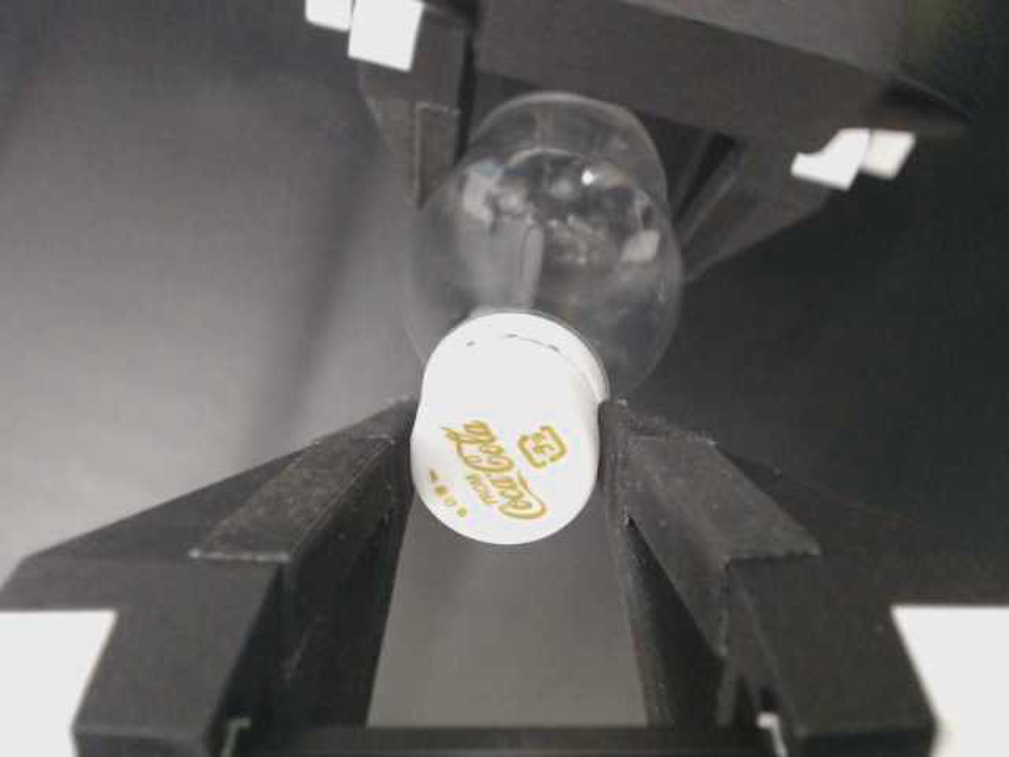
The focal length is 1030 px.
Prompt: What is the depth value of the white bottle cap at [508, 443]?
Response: Roughly 16 cm.

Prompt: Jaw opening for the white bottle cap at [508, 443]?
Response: Probably around 3 cm.

